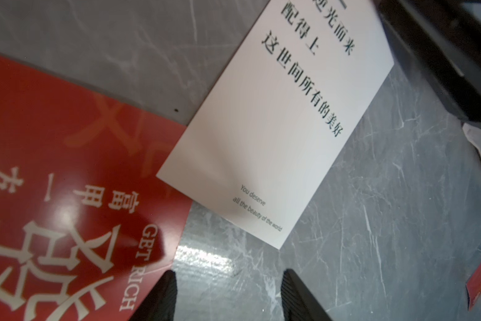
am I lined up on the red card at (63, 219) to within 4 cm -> no
